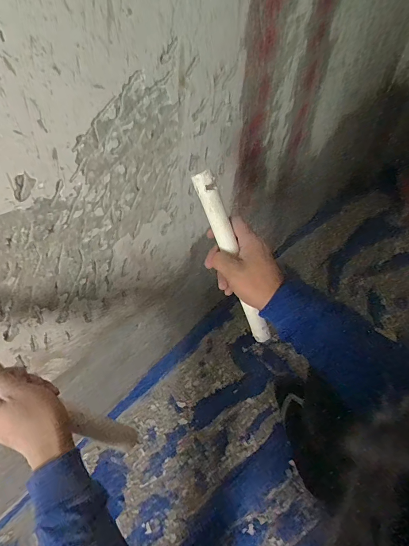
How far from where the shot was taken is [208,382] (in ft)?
3.110

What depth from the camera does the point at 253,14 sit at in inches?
17.89

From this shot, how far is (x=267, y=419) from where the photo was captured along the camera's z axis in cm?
87.1

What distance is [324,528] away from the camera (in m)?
0.724

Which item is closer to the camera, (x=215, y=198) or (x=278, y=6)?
(x=215, y=198)

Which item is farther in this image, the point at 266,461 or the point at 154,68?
the point at 266,461

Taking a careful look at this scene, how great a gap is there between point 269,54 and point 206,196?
11.91 inches

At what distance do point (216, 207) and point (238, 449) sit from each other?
2.210 feet

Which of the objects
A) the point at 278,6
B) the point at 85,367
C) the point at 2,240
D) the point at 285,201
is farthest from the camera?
the point at 285,201

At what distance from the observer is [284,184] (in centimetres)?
88.1

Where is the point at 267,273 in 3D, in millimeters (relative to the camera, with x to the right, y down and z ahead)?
(78, 0, 409)

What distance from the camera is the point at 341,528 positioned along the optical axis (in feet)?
2.355

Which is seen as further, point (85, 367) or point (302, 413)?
point (302, 413)

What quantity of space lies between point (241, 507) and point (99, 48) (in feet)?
2.942

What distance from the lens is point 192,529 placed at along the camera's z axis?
29.22 inches

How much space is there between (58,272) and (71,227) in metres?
0.070

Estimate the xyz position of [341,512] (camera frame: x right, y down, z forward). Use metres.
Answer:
(0.301, 0.527, 0.732)

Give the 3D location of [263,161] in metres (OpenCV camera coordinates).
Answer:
(0.131, -0.245, 0.733)

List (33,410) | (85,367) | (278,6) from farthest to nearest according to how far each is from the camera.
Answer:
(85,367) → (278,6) → (33,410)

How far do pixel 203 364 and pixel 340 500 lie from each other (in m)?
0.452

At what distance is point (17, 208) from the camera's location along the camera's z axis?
360 mm

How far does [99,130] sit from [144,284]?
0.315 m

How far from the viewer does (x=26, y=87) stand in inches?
11.84
